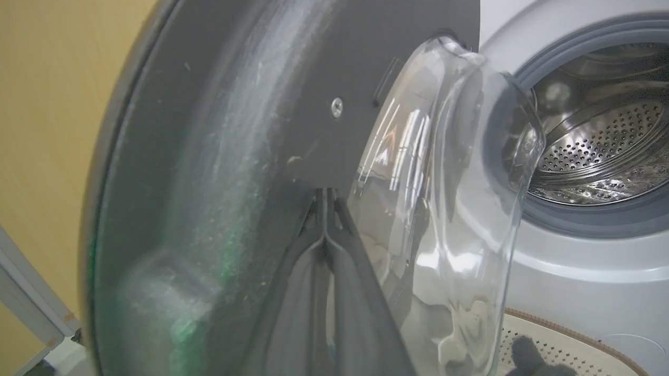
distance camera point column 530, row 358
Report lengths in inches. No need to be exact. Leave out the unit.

18

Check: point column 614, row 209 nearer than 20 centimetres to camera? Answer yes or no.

No

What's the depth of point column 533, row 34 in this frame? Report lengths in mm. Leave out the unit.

348

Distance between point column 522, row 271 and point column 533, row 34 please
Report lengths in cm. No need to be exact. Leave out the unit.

42

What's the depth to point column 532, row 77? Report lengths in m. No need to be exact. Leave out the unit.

0.37

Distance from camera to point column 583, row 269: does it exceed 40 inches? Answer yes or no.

No

